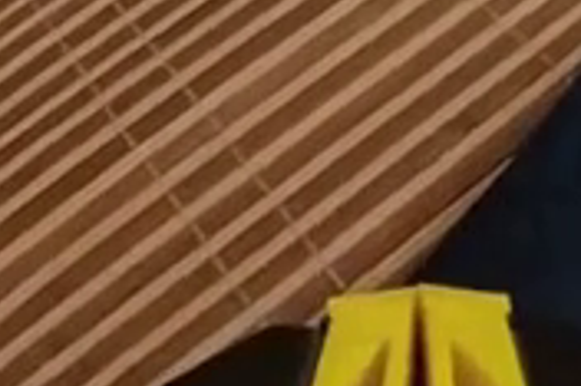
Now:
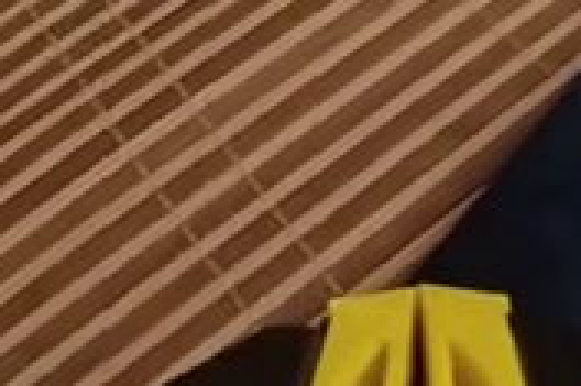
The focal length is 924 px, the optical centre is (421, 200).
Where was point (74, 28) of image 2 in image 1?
[88, 36]
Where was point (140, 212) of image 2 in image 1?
[152, 216]
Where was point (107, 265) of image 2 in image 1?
[120, 268]
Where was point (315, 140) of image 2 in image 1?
[322, 140]
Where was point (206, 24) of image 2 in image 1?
[216, 29]
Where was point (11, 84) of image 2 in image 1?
[28, 93]
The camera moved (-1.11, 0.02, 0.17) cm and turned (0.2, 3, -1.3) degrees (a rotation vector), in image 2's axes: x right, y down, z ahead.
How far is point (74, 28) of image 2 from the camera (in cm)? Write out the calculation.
Match in image 1: (88, 36)
Lens distortion: too large to triangulate
Depth ≈ 26.8 cm
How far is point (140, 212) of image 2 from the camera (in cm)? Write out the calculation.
Match in image 1: (152, 216)
Lens distortion: too large to triangulate
Depth ≈ 23.4 cm
